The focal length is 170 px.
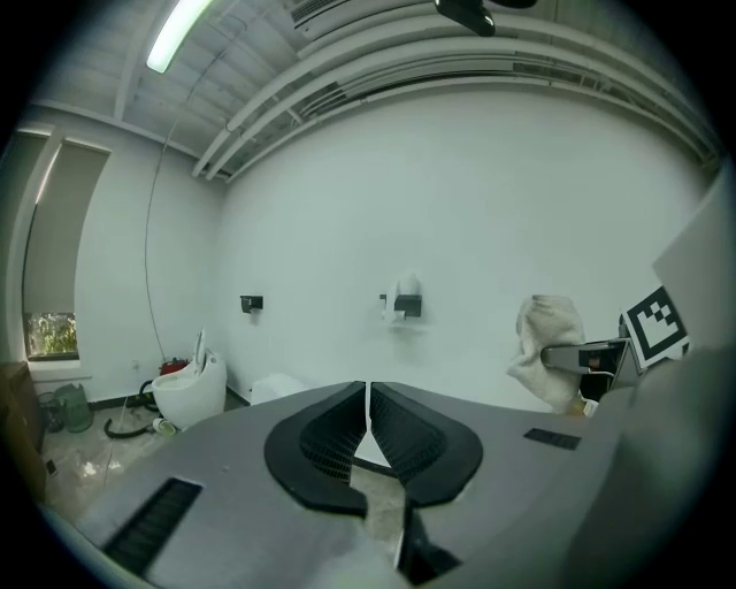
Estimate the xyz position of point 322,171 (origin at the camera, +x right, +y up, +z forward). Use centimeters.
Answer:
(-33.5, 88.0, 109.2)

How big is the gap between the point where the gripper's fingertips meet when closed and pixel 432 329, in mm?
742

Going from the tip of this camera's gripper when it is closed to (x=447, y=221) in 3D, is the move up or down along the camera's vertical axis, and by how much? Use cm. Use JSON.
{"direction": "up", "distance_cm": 40.2}

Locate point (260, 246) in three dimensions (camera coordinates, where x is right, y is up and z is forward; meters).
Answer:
(-0.920, 0.392, 1.314)

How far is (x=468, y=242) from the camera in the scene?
732 millimetres

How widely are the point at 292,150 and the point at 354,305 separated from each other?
156.7cm

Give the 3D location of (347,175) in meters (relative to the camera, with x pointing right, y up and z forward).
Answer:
(-0.136, 0.766, 1.002)

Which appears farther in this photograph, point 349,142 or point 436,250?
point 349,142

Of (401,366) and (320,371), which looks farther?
(320,371)

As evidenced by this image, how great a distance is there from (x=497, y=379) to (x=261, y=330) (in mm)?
1587

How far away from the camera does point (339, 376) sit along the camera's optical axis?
956 millimetres

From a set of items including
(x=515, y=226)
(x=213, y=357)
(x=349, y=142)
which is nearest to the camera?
(x=515, y=226)

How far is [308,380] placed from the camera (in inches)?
41.25

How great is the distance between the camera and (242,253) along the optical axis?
4.721 ft

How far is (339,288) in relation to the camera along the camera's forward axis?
0.98 meters

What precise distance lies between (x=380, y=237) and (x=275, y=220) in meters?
0.94

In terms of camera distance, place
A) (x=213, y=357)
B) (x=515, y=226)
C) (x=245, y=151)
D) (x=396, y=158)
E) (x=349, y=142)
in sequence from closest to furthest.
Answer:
(x=515, y=226), (x=396, y=158), (x=349, y=142), (x=213, y=357), (x=245, y=151)

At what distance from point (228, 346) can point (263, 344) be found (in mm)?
714

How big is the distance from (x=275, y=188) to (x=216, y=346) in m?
1.89

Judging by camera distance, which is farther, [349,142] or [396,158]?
[349,142]

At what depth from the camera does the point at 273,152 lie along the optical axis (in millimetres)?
1405

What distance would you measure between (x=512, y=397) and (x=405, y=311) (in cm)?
68.3

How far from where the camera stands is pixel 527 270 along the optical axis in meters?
0.62

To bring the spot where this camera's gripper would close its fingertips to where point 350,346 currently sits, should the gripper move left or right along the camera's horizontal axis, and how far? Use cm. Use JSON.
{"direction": "left", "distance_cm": 11.1}

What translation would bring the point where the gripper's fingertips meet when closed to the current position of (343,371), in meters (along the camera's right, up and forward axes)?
(-0.155, -0.400, 0.839)

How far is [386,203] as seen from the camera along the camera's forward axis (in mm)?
892

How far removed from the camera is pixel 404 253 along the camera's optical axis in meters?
0.85
